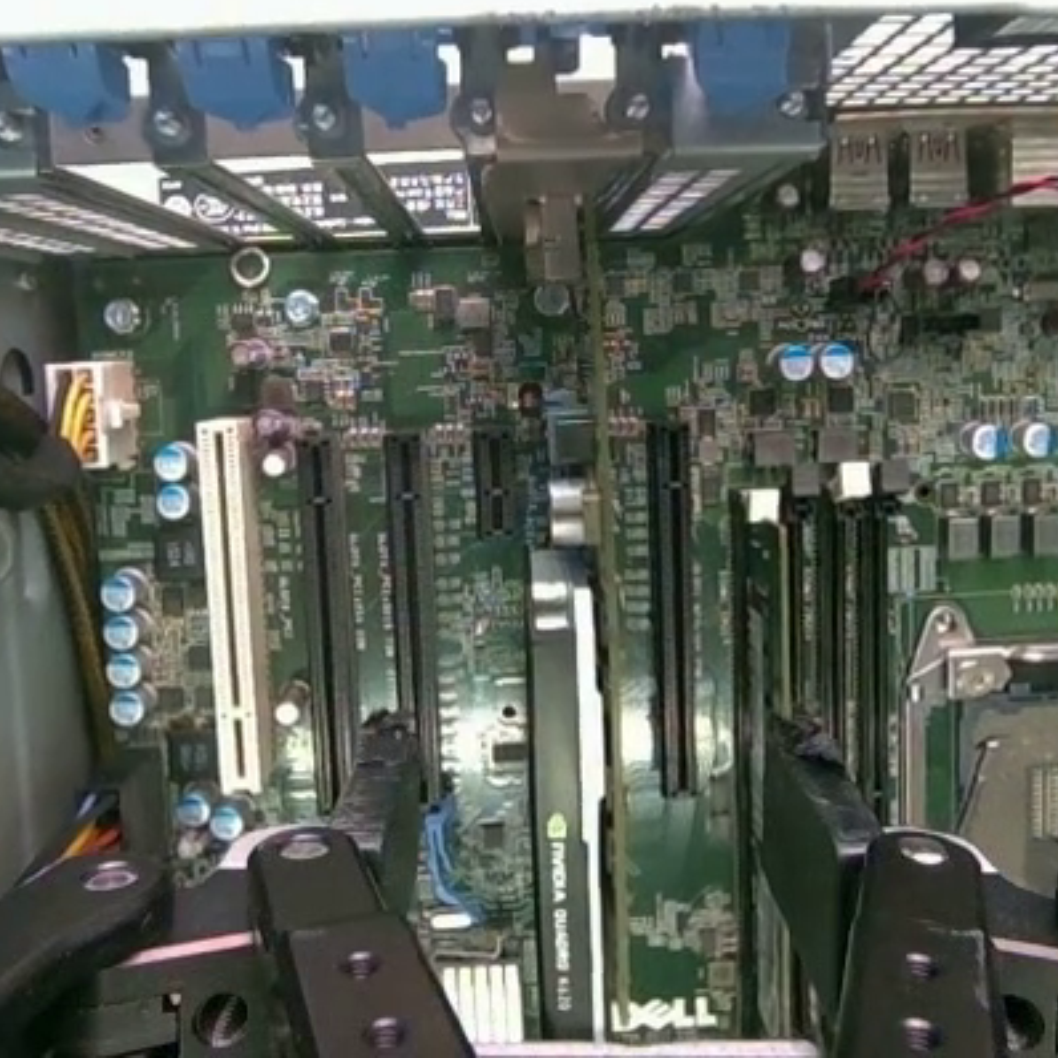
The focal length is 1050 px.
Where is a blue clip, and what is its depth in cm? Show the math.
Pixel: (227, 75)
Edge pixels: (184, 83), (291, 83)
Span in pixels = 291 - 184 = 107 px
Actual span: about 1.2 cm
Depth = focal length * actual span / span in pixels = 1050 * 1.2 / 107 = 11.8 cm
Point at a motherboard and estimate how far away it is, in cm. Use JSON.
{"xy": [942, 344], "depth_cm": 25.0}
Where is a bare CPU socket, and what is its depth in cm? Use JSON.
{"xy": [1051, 742], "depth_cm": 25.7}
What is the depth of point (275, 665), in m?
0.250
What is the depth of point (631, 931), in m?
0.256
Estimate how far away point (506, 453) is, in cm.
24.6
